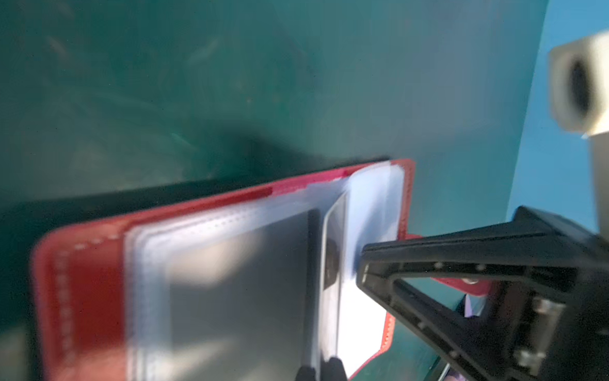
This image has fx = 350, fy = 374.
the spot at pixel (347, 54) depth from viewpoint (m) ... 0.123
depth at the spot at pixel (350, 169) (m) ... 0.139
nearer the camera, the spot at pixel (579, 302) or the spot at pixel (541, 19) ... spot at pixel (579, 302)
the spot at pixel (449, 124) camera depth (m) ... 0.227
distance from camera to the spot at pixel (274, 9) (m) ... 0.092
depth at the spot at pixel (68, 64) (m) ... 0.061
dist the spot at pixel (541, 19) to the spot at pixel (579, 302) (m) ... 0.466
real distance the spot at pixel (347, 54) to the spot at pixel (350, 169) (m) ... 0.042
